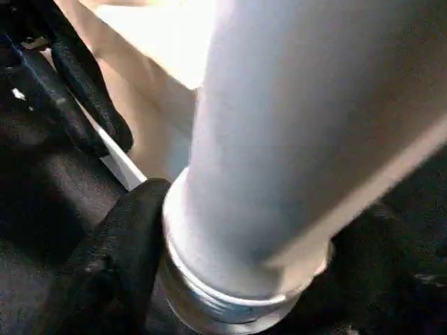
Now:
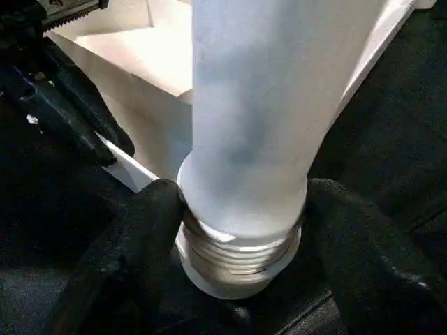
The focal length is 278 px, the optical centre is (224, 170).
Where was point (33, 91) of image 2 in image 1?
[22, 62]
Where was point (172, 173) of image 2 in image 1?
[171, 175]
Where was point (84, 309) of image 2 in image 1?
on the gripper
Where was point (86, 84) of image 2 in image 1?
[87, 61]
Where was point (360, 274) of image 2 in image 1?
on the gripper
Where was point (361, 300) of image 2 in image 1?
on the gripper
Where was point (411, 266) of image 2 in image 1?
on the gripper
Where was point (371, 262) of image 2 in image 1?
on the gripper
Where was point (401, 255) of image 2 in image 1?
on the gripper
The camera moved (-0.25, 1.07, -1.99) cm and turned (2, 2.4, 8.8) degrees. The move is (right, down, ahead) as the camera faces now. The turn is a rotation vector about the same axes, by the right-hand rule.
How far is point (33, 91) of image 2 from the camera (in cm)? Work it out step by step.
Match in image 1: (22, 62)
Lens distortion: small
Corrected for the turn = (22, 62) rotated by (-2, -2.4, -8.8) degrees = (-8, 103)
Shift in x = -8 − 33 = -41 px
Pixels from centre = -8 − 224 = -232 px
Depth = (focal length × move right − pixels from centre × move ahead) ÷ shift = (278 × (-0.25) − (-232) × (-1.99)) ÷ (-41) = (-69.5 − 461.68) ÷ (-41) = -531.18 ÷ (-41) = 13.0 cm
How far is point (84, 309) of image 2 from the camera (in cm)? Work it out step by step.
Match in image 1: it moves with the camera, so can't triangulate
Depth by eye ≈ 5.3 cm
